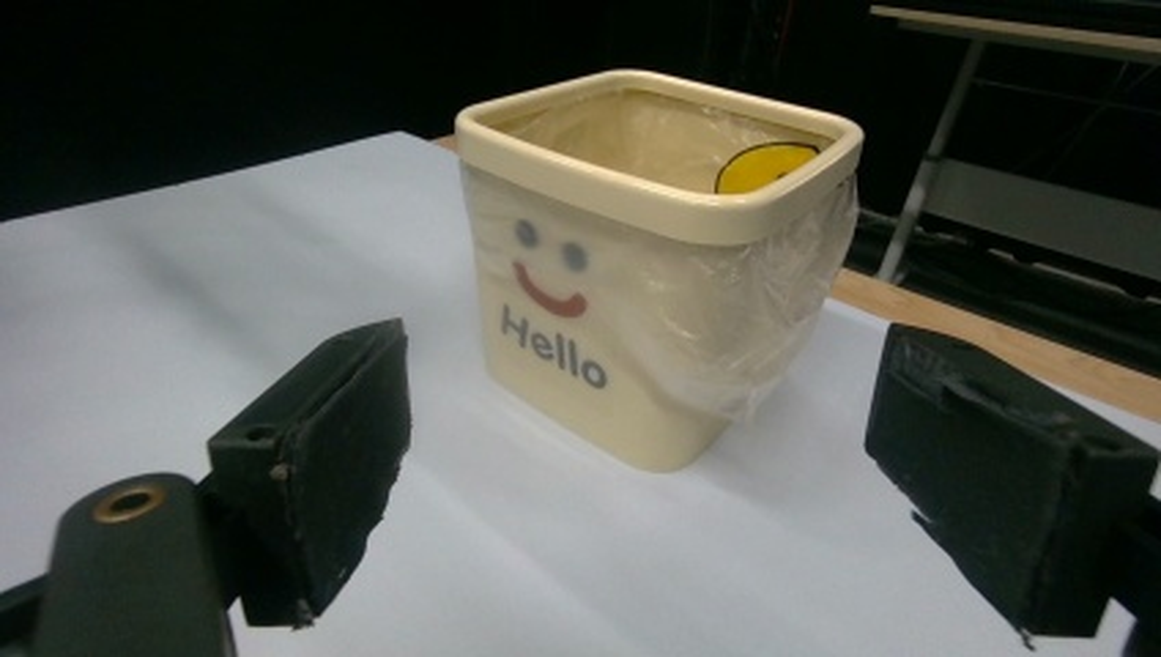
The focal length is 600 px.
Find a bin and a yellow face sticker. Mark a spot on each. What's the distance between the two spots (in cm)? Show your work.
Bin: at (664, 239), depth ~ 22.1 cm
Yellow face sticker: at (762, 162), depth ~ 33.3 cm
Offset in the image plane ~ 9.3 cm
Depth offset = 33.3 - 22.1 = 11.2 cm
Straight-line distance = sqrt(offset in the image plane**2 + depth offset**2) = sqrt(9.3**2 + 11.2**2) = 14.6 cm
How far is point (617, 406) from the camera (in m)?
0.284
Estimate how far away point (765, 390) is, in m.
0.262
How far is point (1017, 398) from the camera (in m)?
0.069
